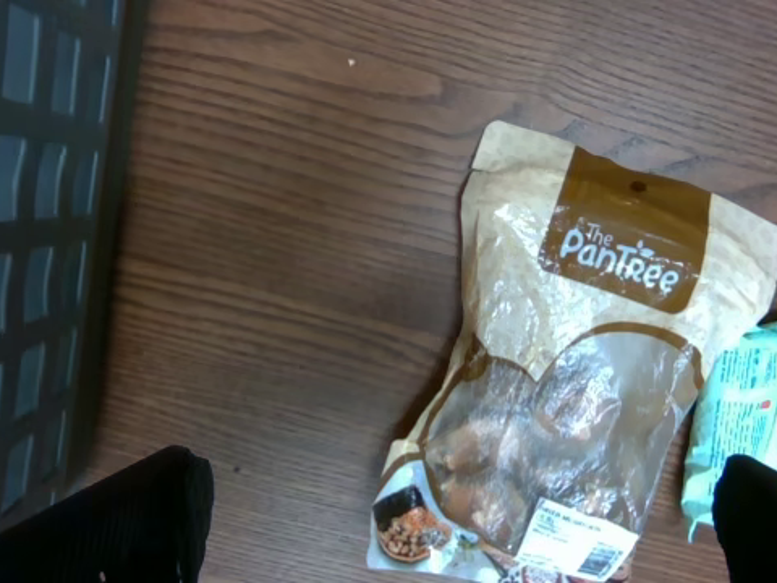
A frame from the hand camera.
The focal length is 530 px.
Measuring each object's horizontal distance from the right edge of the image, which is closer, the brown Pantree pouch or the green packet at (772, 405)? the green packet
If the brown Pantree pouch tows the green packet at (772, 405) behind it, which way is the pair heading in the image, left or right? left
Which has less clearance from the photo's bottom edge, the brown Pantree pouch or the green packet at (772, 405)? the green packet
